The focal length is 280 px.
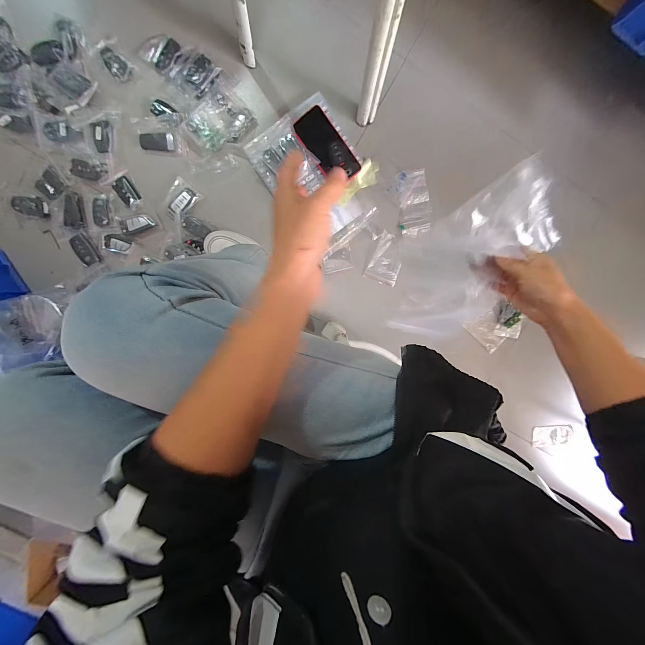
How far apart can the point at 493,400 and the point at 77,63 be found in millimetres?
967

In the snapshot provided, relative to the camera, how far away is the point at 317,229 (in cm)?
19.9

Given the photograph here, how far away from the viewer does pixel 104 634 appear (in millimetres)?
130

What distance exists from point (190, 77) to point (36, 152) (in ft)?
1.198

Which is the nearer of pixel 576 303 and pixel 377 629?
pixel 377 629

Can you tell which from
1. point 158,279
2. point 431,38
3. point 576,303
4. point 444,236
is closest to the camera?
point 158,279

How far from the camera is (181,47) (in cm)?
57.3

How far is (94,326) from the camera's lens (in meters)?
0.194

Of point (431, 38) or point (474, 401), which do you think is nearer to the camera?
point (474, 401)

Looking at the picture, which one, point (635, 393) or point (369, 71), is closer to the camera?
point (635, 393)

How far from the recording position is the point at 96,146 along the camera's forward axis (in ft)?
1.914

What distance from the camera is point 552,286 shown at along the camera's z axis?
0.334m

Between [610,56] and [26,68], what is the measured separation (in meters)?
1.222

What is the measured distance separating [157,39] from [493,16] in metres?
0.702

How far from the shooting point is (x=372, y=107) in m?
0.565

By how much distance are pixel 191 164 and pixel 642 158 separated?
109.3 centimetres

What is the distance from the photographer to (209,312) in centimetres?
23.3

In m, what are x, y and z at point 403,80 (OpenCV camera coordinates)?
(0.204, -0.607, 0.689)

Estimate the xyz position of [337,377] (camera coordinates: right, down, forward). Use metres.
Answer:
(0.015, 0.056, 0.279)

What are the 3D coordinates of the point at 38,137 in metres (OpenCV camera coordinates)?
(-0.598, -0.389, 0.580)

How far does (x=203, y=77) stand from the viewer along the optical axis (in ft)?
1.865

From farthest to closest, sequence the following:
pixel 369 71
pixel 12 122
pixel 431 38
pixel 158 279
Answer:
pixel 431 38 → pixel 12 122 → pixel 369 71 → pixel 158 279

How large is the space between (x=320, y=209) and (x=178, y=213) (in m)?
0.543
